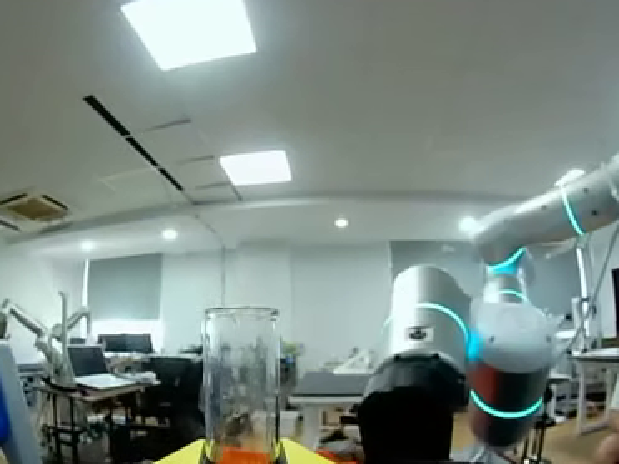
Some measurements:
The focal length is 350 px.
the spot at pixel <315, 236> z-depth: 5.19 m
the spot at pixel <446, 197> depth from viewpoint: 4.02 m
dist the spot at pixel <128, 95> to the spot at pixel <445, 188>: 3.32 m
